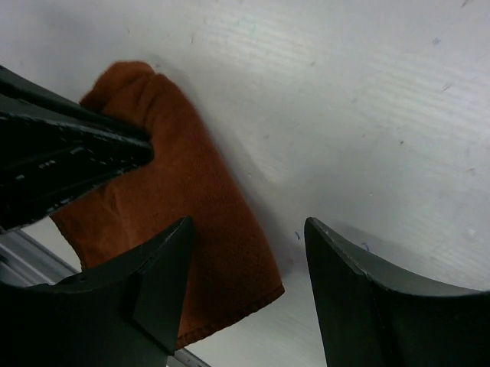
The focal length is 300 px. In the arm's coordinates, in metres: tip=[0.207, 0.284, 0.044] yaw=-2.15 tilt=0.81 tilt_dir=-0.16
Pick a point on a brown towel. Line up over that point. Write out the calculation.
Brown towel: pixel (233, 277)
Spot straight below the gripper: (261, 216)
Offset right in the image ≈ -0.007 m
Offset up in the image ≈ -0.027 m
Image right, in the arm's axes = (cos(yaw), sin(yaw)) = (cos(-2.15), sin(-2.15)) = (-0.547, -0.837)
Image up, in the arm's axes = (-sin(yaw), cos(yaw)) = (0.837, -0.547)
Move = offset right * image right + offset up * image up = -0.007 * (-0.547, -0.837) + (-0.027) * (0.837, -0.547) = (-0.019, 0.021) m
Goal = tip + move = (0.207, 0.284) + (-0.019, 0.021) = (0.188, 0.305) m
Distance to move = sqrt((-0.019)^2 + 0.021^2) = 0.028 m
Lined up before moving (within 0.02 m)? 0.028 >= 0.02, so no
